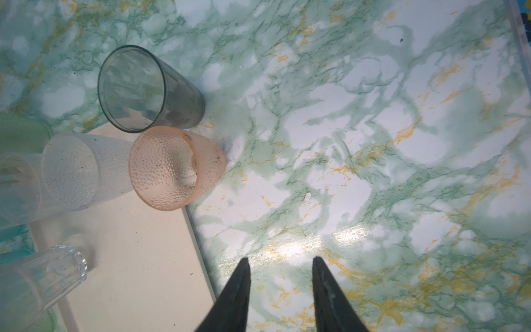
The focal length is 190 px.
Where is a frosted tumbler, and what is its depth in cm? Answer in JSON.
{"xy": [161, 166], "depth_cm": 20.9}
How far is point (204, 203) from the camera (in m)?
0.253
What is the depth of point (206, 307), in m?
0.261
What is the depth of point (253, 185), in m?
0.239
